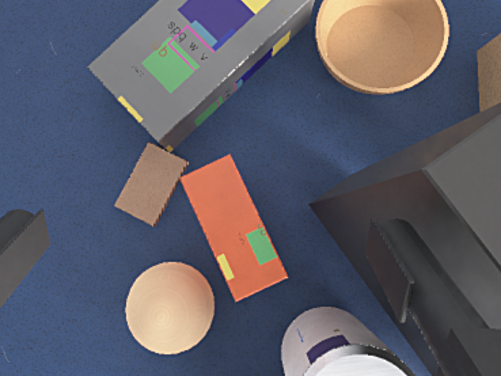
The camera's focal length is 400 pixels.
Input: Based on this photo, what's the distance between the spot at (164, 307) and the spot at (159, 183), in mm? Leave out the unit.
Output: 109
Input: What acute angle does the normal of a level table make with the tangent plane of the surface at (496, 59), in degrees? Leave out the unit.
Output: 0
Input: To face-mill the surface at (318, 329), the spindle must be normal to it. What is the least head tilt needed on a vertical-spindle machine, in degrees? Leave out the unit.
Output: 90
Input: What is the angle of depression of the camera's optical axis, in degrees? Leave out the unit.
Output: 85
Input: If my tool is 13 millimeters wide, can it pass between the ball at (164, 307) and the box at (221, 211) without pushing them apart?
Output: yes
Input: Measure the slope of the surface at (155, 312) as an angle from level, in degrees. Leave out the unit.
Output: 8
